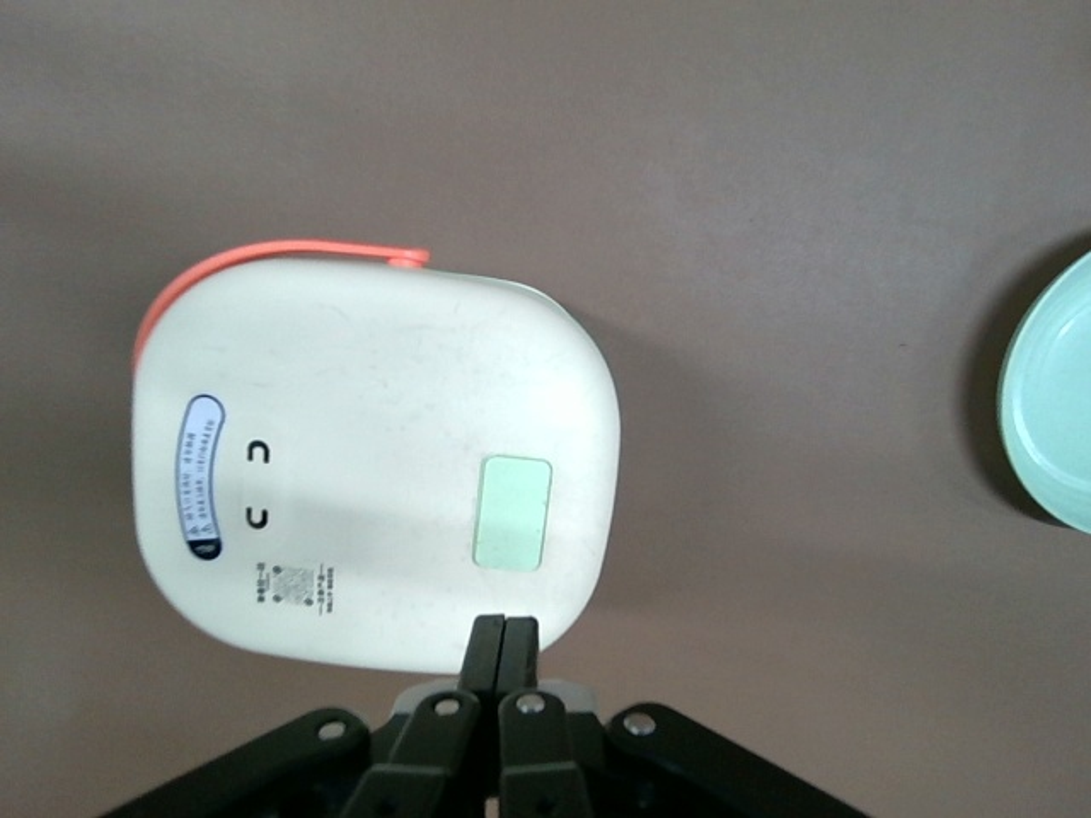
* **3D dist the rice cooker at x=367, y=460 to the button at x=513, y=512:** 56 millimetres
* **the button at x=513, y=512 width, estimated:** 25 millimetres
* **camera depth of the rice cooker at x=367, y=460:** 237 millimetres
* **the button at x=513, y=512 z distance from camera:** 243 millimetres
